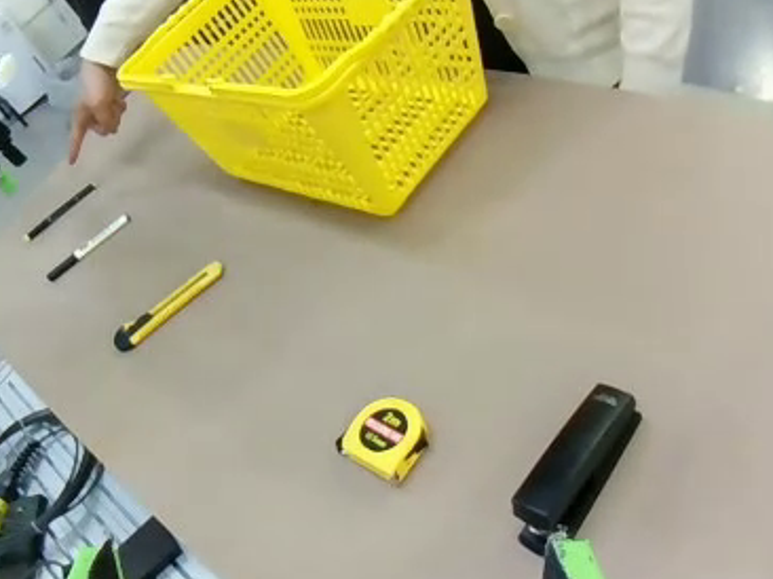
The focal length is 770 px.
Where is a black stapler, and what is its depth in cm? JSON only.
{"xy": [573, 470], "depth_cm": 45.7}
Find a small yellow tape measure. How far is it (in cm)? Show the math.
Location: (387, 440)
Edge pixels: (366, 467), (411, 404)
Size in pixels = sqrt((411 - 366)^2 + (467 - 404)^2) = 77 px
Actual size: about 5.9 cm
Distance from the camera = focal length * actual size / size in pixels = 770 * 5.9 / 77 = 59.0 cm
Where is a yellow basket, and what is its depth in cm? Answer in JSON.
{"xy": [334, 96], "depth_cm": 60.1}
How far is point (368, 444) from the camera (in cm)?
57.1
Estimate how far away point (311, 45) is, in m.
0.936
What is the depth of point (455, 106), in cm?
74.1
